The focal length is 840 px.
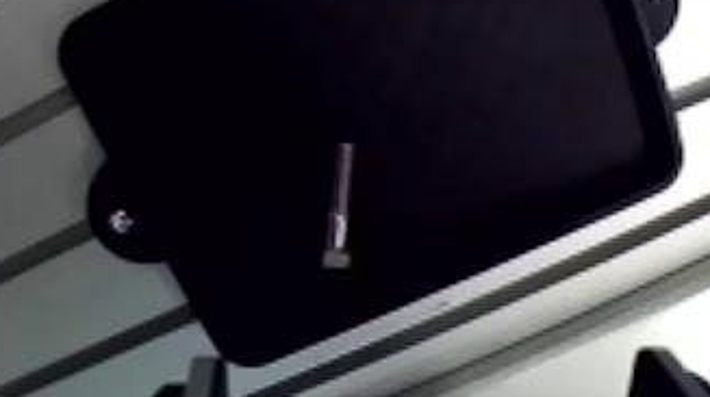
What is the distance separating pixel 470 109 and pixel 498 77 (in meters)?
0.016

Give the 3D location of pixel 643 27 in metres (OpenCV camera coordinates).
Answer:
(0.108, -0.065, 0.294)

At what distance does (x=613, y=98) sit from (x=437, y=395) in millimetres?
144

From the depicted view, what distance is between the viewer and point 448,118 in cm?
30.8

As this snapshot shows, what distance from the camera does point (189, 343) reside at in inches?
13.15

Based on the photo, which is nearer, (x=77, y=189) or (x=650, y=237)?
(x=77, y=189)

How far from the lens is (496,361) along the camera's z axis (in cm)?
35.2

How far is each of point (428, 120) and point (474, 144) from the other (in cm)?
2.0

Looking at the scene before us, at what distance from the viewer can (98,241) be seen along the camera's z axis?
31.5 centimetres

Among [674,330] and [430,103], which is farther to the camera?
[674,330]

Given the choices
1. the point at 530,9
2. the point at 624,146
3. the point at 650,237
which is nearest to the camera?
the point at 530,9

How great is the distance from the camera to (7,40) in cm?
28.5

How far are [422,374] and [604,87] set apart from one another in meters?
0.143

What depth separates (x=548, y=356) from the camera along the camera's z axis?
0.346 meters

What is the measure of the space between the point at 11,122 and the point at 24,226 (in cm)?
4.2

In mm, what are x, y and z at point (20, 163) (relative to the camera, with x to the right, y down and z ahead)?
(-127, -15, 301)

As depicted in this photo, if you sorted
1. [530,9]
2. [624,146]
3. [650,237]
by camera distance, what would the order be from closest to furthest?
1. [530,9]
2. [624,146]
3. [650,237]

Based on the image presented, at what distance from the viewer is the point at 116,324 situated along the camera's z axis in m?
0.327

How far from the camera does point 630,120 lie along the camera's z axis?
317 millimetres

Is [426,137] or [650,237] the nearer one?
[426,137]

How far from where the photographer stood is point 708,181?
13.26 inches

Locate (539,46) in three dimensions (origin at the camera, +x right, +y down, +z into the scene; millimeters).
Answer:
(69, -57, 304)

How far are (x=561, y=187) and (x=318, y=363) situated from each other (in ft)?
0.405
